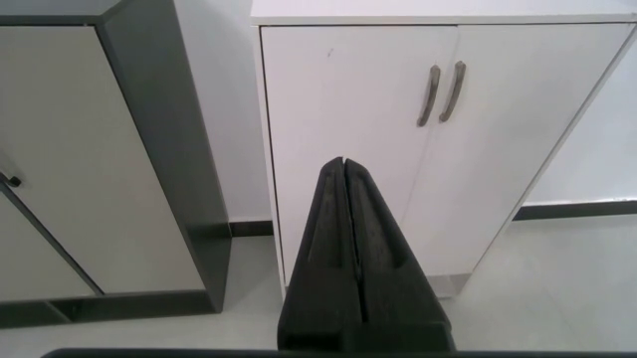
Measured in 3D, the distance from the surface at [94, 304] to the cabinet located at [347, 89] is 81.8cm.
